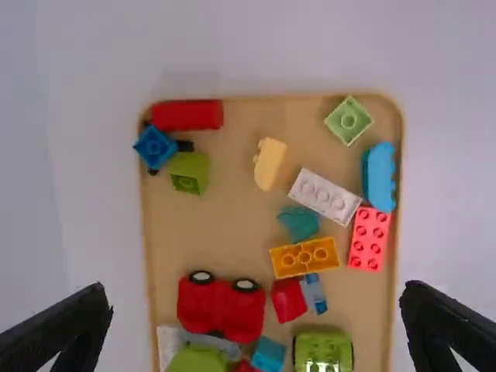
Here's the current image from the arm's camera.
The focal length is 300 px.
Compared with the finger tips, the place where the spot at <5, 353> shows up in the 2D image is lower.
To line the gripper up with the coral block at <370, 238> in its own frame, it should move 11.0 cm to the right and 9.6 cm down.
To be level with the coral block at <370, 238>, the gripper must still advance 16.8 cm.
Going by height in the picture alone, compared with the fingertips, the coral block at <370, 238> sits higher.
